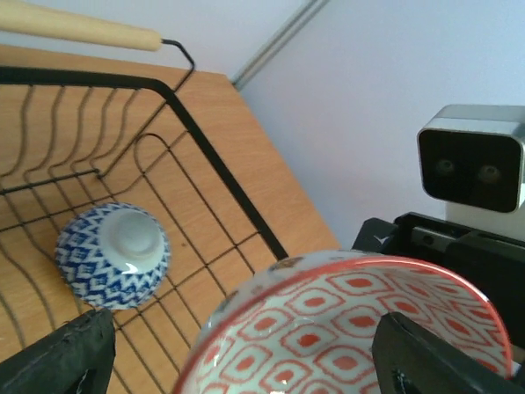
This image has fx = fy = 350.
Input: Looking at this frame, how far are the fingertips from the blue-and-white bowl near (113, 254)? Tell me briefly.
Output: That's about 25.1 cm.
Input: Horizontal and vertical move so the jaws point at the red-patterned white bowl near (281, 353)? Tell me briefly.
Output: Go 1.7 cm to the right and 5.1 cm down.
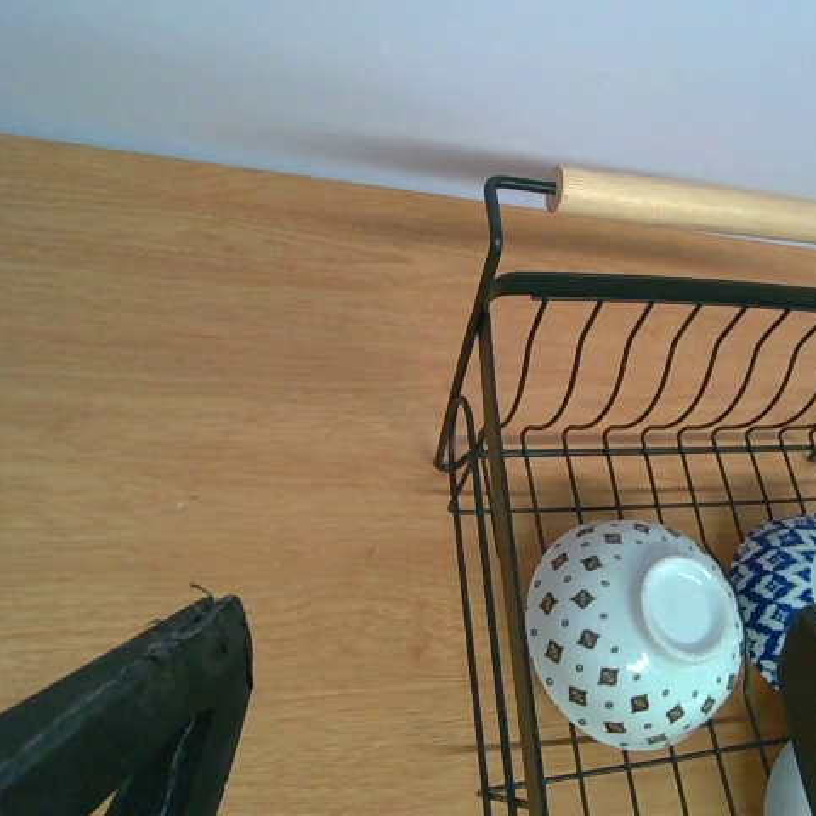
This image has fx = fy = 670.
Input: Looking at this frame, how far are the fingertips from the dotted white bowl near (634, 624)? Tell me briefly.
Output: That's about 22.4 cm.
